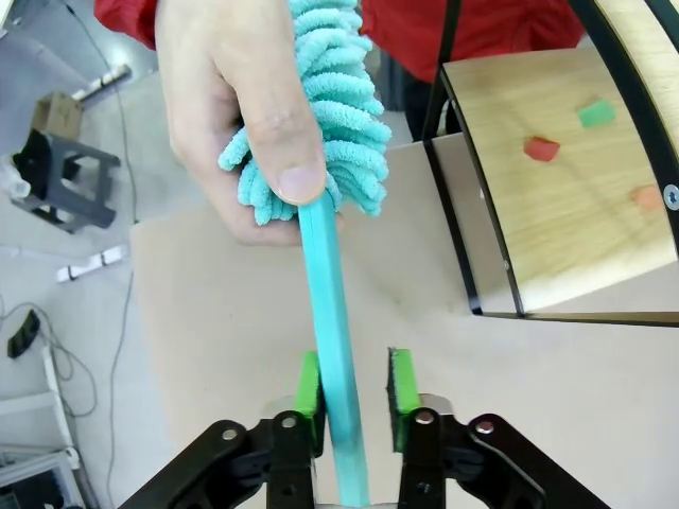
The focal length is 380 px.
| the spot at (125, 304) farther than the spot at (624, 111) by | 1161 mm |
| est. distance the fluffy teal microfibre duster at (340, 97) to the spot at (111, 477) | 1881 mm |
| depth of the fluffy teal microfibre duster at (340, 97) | 134 mm |
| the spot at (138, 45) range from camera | 1644 mm |
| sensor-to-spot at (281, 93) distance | 105 mm |
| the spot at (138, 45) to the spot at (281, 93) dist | 2200 mm |
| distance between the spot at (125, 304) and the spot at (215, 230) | 1234 mm |
